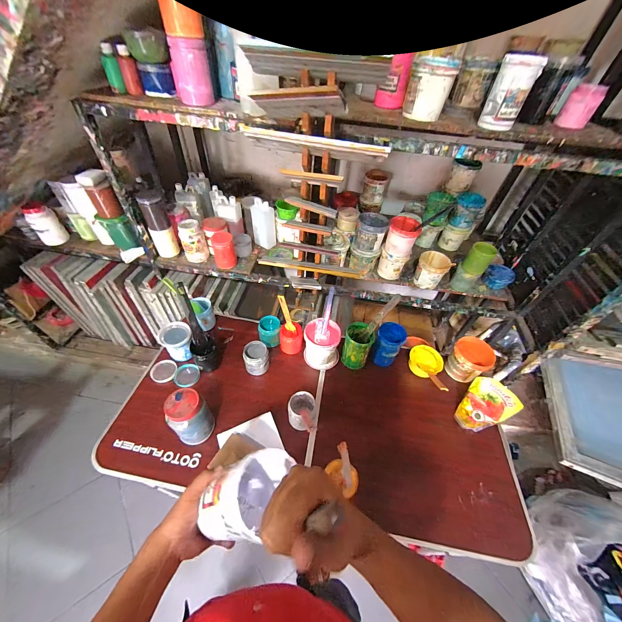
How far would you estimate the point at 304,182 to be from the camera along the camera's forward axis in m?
0.74

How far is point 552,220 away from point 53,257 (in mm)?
2161

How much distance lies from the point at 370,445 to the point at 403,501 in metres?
0.16

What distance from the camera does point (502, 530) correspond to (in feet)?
2.21

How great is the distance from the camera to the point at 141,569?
1.090 feet

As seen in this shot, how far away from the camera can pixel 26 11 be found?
0.49 metres

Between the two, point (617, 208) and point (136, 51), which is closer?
point (136, 51)

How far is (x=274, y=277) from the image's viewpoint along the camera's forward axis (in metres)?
1.16

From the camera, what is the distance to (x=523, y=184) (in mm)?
1301

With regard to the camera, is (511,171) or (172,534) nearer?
(172,534)

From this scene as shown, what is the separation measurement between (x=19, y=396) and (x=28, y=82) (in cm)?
159.9

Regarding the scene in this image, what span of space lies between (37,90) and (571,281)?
1649 millimetres

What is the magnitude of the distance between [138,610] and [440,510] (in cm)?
71.5

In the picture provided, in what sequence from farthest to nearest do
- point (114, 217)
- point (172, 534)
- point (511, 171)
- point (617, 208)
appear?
point (511, 171) → point (114, 217) → point (617, 208) → point (172, 534)

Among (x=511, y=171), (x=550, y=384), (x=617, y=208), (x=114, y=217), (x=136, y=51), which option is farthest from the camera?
(x=511, y=171)

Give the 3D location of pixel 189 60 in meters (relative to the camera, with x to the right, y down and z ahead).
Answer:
(-0.307, -0.634, 0.664)

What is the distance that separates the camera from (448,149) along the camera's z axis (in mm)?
695

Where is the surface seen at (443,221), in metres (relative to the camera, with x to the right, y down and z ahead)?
(0.623, -0.422, 1.238)

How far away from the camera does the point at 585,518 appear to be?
3.070 feet

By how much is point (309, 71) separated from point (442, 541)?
1.18 metres

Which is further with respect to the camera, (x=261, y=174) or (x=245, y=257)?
(x=261, y=174)

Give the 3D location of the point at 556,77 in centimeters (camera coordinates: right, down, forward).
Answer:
(68.6, -65.2, 73.3)

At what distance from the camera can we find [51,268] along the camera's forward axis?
123.9cm
